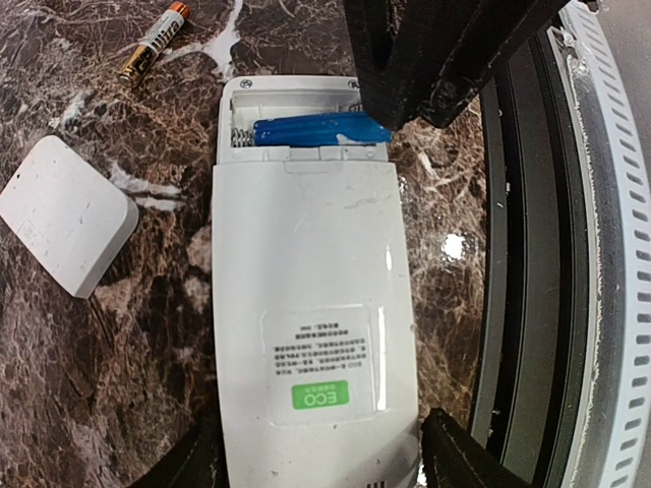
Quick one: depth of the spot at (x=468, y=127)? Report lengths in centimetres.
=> Looks like 13 cm.
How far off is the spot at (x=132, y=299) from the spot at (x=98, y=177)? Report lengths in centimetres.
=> roughly 4 cm
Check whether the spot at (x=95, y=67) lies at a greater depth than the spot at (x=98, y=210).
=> Yes.
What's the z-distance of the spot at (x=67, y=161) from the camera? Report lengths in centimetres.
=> Estimated at 10 cm.
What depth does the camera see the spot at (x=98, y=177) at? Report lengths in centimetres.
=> The depth is 10 cm.
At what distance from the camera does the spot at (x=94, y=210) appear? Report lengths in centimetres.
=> The depth is 9 cm.
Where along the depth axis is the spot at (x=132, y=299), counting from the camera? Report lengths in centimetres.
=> Roughly 10 cm.
